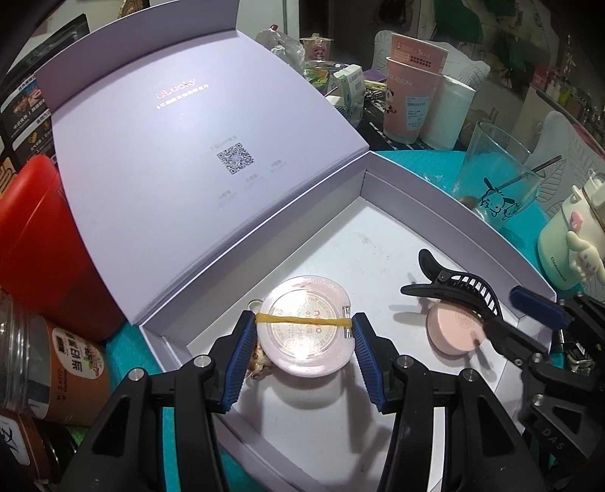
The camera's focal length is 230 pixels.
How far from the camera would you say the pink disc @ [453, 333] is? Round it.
13 cm
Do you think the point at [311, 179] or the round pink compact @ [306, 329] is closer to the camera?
The round pink compact @ [306, 329]
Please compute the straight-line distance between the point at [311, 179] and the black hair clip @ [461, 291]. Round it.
13 cm
